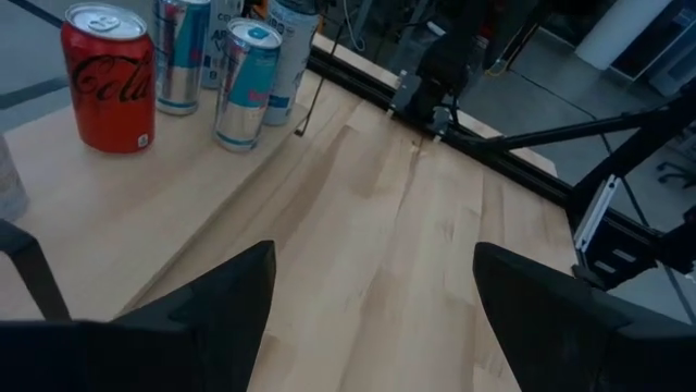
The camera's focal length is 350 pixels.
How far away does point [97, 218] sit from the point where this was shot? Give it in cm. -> 30
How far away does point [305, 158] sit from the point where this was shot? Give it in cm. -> 52
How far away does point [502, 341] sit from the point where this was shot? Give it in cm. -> 9
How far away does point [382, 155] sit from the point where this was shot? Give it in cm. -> 61
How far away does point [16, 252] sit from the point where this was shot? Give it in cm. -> 14
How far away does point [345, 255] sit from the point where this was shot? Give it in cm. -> 43
